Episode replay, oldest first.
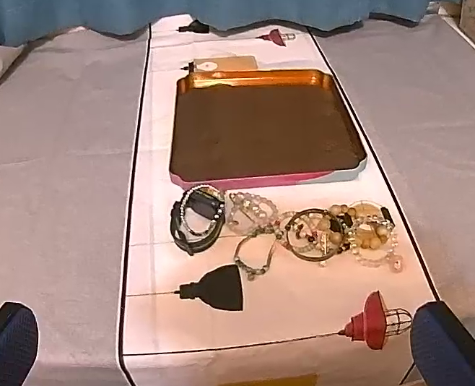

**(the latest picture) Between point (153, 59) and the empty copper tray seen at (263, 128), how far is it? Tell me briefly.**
Around 11.5 in.

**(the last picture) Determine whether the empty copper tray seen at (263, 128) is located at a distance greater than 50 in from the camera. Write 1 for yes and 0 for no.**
0

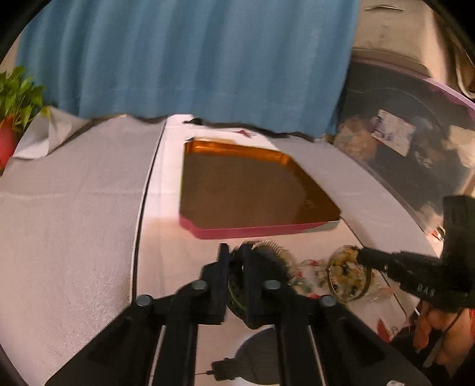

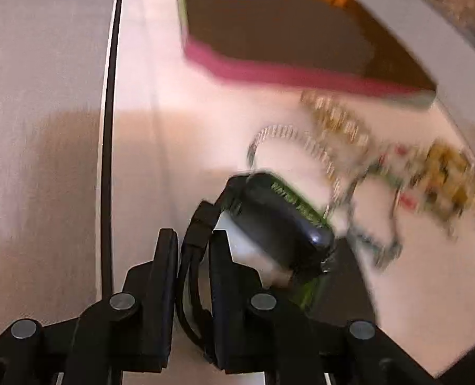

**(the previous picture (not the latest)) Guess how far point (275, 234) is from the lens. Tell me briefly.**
Depth: 8.9 in.

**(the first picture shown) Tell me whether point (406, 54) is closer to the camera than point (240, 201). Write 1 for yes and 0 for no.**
0

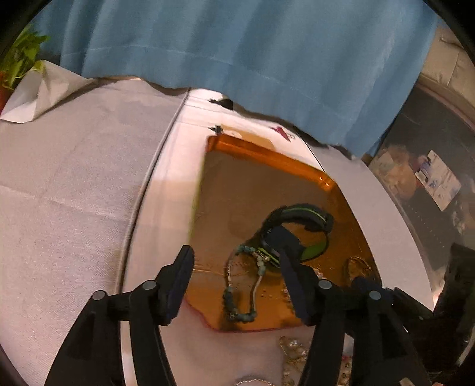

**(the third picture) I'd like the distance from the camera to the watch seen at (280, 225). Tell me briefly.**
The watch seen at (280, 225) sits about 4.9 in away.

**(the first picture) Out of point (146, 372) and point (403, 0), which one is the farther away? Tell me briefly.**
It's point (403, 0).

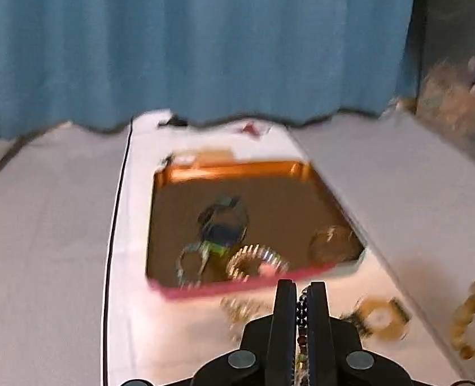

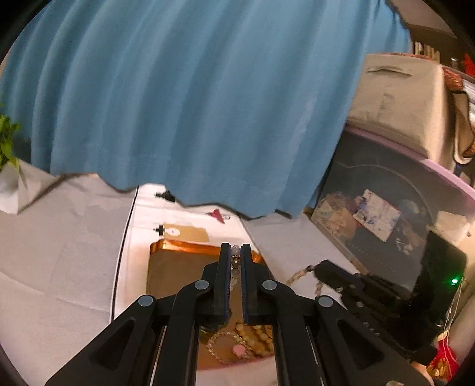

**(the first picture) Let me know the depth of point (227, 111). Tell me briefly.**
26.0 in.

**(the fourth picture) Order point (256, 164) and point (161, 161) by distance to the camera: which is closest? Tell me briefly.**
Going with point (161, 161).

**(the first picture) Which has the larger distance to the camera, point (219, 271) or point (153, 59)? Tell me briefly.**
Point (153, 59) is further away.

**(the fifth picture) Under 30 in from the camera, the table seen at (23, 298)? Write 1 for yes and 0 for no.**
1

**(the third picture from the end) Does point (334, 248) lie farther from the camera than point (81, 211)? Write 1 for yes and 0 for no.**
1

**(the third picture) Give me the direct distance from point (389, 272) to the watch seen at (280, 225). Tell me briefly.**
Close to 3.3 in.

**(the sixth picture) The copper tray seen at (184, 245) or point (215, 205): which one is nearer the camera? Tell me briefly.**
Going with the copper tray seen at (184, 245).

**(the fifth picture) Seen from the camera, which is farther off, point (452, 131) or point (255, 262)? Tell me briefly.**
Looks like point (452, 131).

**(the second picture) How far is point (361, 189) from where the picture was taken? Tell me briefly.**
Looks like 16.2 in.

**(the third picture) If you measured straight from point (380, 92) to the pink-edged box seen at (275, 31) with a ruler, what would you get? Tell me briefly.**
My estimate is 4.3 in.

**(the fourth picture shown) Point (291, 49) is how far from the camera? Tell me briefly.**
10.9 in from the camera.

